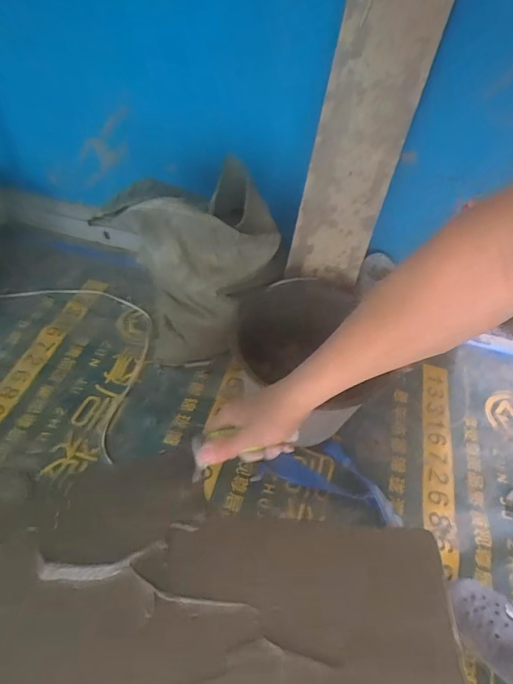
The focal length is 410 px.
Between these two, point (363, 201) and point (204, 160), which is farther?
point (204, 160)

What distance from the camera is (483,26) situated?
2.312ft

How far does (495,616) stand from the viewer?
26.65 inches

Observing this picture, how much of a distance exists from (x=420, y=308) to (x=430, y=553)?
287 millimetres

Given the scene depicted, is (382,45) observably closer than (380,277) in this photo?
Yes

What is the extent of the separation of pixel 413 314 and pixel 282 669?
1.124 ft

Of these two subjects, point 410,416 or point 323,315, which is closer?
point 323,315

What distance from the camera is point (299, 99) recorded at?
45.59 inches

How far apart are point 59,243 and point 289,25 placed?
838 millimetres

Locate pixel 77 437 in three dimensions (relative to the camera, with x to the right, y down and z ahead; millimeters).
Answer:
(-377, 202, 854)

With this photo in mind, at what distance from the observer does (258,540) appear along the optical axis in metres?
0.444

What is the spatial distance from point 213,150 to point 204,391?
2.277ft

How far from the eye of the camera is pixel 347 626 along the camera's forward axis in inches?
15.70

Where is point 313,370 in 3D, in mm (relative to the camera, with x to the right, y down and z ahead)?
(57, 28, 404)

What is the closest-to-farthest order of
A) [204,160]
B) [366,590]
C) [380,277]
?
[366,590] → [380,277] → [204,160]

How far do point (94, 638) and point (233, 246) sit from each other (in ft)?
2.018

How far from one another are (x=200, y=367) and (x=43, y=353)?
37.3 centimetres

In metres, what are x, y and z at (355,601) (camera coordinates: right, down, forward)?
(0.101, 0.265, 0.413)

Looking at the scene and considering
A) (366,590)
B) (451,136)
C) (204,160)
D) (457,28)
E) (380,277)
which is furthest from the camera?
(204,160)

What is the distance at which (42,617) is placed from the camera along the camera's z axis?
0.437 meters

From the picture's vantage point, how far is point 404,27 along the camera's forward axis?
690mm

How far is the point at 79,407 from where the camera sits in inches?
35.58

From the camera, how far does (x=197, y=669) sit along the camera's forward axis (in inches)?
14.55
